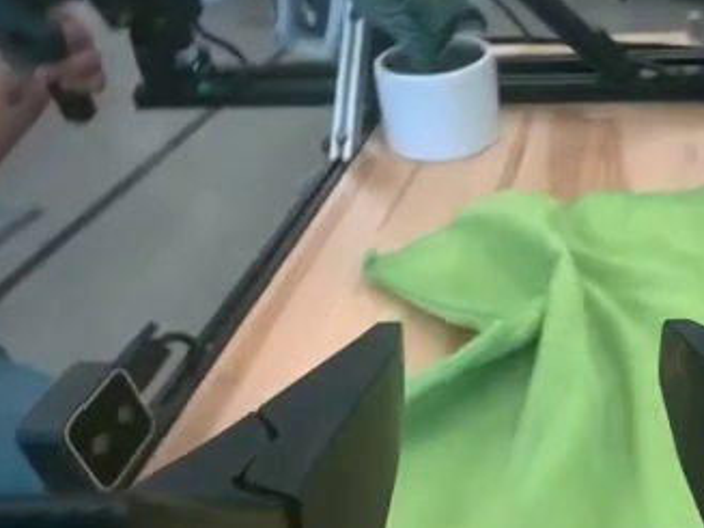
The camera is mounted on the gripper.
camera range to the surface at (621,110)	23 inches
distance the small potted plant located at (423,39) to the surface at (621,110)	7 inches
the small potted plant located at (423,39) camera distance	21 inches
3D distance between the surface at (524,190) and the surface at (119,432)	12 inches
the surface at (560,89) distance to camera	24 inches
